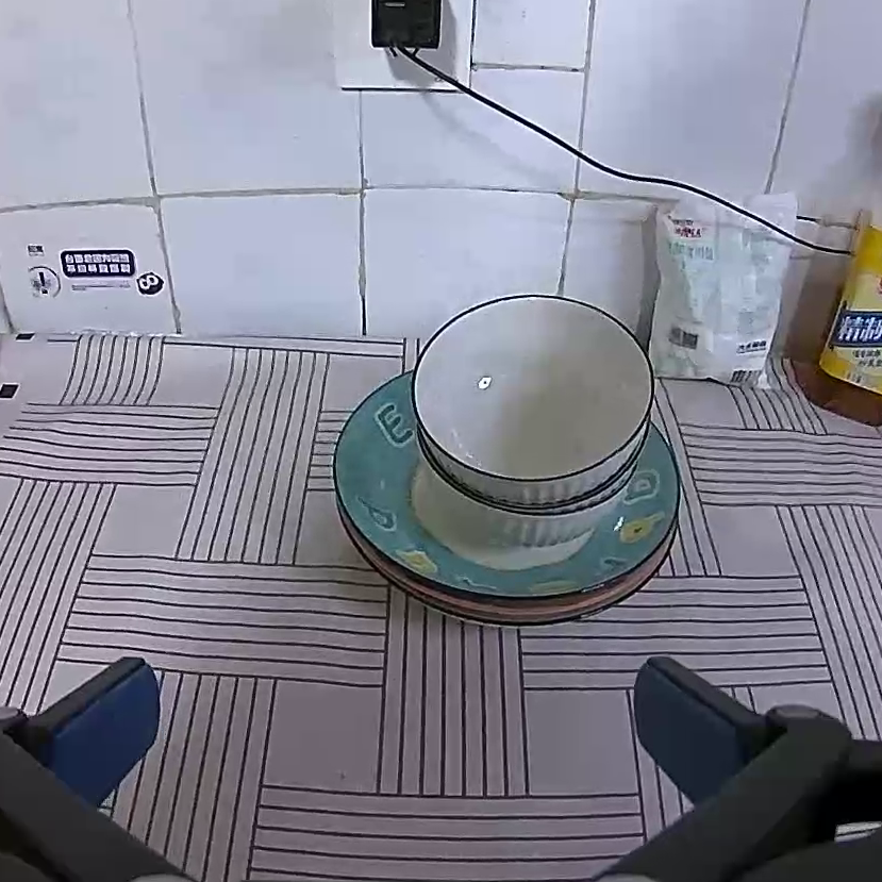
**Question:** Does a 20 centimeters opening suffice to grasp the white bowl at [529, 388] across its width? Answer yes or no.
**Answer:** Yes.

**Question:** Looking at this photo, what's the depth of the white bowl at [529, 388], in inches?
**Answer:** Around 16.1 inches.

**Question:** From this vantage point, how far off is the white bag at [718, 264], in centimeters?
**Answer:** Around 50.8 centimeters.

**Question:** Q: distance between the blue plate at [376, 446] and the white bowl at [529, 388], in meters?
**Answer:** Around 0.107 meters.

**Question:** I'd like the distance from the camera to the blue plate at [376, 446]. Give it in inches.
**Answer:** Around 18.6 inches.

